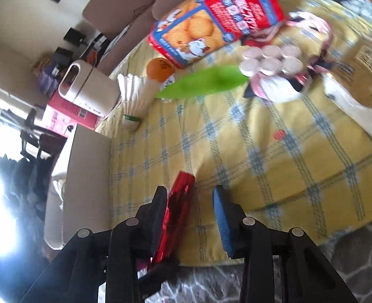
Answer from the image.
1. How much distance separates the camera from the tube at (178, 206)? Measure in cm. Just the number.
13.0
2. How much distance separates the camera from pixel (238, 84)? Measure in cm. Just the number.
14.4
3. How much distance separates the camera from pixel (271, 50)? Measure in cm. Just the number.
12.3
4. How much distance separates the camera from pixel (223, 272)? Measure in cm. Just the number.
9.7
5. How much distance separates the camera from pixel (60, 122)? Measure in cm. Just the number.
35.1
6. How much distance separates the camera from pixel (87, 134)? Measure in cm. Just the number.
23.9
